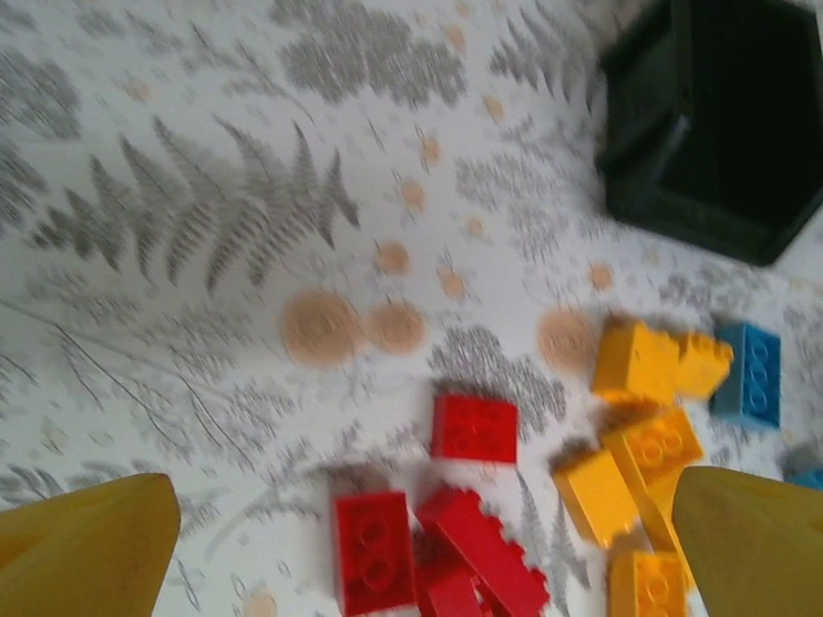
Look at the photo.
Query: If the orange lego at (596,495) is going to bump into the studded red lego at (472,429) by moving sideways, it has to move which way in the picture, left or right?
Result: Left
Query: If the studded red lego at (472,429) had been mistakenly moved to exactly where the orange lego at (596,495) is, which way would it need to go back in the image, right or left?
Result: Left
